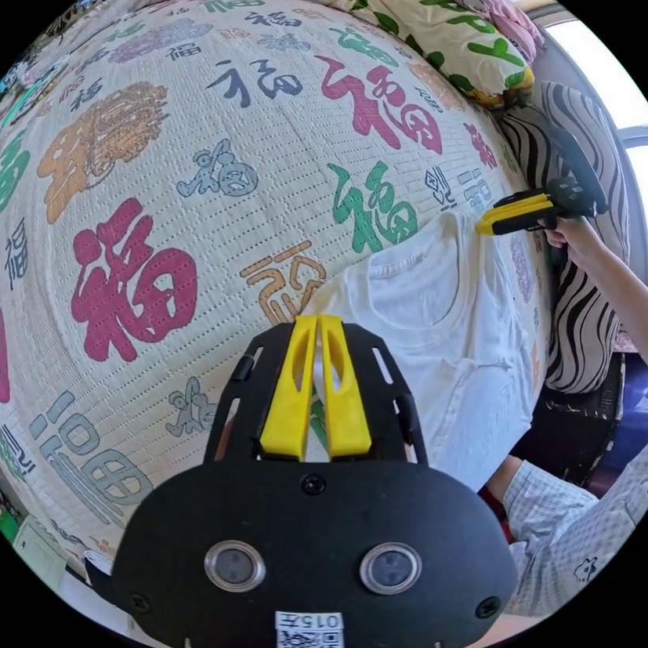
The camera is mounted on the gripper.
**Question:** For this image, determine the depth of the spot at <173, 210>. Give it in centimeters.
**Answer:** 13.1 centimeters.

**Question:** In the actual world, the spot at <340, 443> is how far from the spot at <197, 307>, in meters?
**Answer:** I'd say 0.136 meters.

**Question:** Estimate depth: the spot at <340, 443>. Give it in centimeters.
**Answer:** 6.4 centimeters from the camera.

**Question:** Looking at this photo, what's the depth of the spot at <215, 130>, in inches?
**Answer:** Close to 5.2 inches.

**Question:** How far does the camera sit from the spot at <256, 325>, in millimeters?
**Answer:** Maybe 162 millimeters.

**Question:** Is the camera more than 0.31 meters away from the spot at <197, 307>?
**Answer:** no

